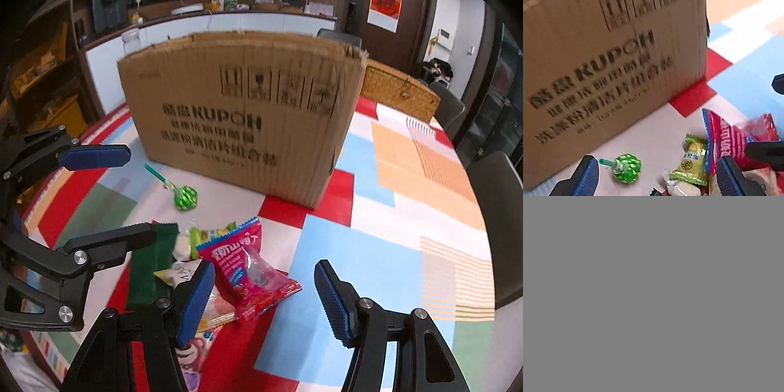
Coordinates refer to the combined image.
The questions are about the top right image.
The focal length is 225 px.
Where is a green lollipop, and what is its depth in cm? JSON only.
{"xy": [627, 169], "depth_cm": 17.6}
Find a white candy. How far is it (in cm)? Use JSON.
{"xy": [683, 192], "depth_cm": 16.8}
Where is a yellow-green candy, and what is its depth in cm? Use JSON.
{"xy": [692, 160], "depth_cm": 18.1}
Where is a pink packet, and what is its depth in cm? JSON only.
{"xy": [732, 134], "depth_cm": 16.9}
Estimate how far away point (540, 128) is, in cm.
15.5
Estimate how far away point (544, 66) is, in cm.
12.9
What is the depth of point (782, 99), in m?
0.22
